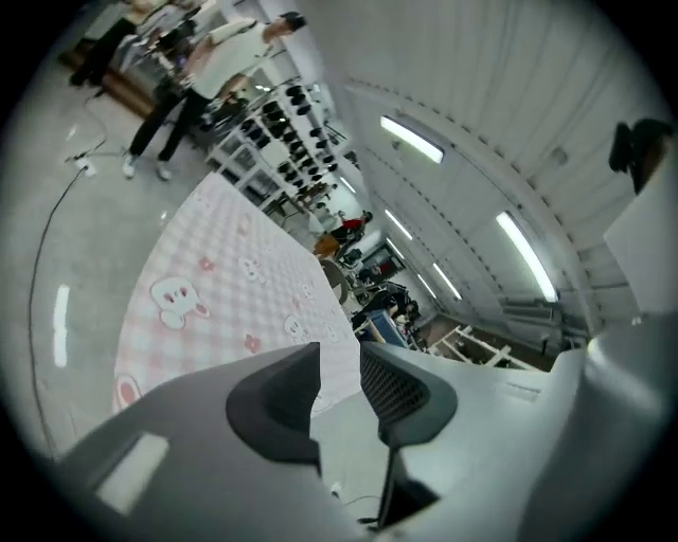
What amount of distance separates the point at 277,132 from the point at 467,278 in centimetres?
514.2

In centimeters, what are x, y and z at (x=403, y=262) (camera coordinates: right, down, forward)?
(200.7, -16.5, 498.9)

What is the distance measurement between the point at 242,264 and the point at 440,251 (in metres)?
4.787

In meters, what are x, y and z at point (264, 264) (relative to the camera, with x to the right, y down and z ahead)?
(-0.221, -0.009, 0.435)

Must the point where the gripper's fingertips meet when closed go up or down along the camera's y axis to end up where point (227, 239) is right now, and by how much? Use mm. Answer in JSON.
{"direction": "up", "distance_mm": 121}

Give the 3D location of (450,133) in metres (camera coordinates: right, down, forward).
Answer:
(1.253, -1.528, 1.293)

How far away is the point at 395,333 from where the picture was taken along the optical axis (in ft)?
5.693

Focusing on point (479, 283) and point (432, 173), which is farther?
point (479, 283)

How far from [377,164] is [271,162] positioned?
321.4cm

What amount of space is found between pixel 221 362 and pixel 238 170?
330.9 cm

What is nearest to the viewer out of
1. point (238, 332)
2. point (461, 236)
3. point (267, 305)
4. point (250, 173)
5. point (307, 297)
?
point (238, 332)

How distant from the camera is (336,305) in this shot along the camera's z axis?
74.7cm

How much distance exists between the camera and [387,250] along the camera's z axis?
5102mm

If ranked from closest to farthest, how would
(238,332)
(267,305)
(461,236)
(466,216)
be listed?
(238,332), (267,305), (466,216), (461,236)

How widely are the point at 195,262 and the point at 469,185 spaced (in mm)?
2902

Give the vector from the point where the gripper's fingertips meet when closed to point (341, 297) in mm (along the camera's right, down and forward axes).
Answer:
(-2, 295, 1667)

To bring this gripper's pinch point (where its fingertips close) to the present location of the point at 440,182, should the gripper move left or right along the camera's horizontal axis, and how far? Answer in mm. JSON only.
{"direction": "right", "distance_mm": 1710}

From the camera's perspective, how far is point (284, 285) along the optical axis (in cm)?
46.4

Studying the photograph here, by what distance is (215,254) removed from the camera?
282 millimetres

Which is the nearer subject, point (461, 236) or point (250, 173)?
point (250, 173)

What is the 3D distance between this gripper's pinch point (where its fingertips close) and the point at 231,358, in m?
0.203

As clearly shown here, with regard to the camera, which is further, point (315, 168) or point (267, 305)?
point (315, 168)

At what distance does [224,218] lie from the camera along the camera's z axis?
374 millimetres

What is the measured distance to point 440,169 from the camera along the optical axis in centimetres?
212.6

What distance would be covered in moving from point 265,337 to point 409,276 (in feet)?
17.294

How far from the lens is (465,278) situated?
140.73 inches

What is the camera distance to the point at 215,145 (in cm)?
180.2
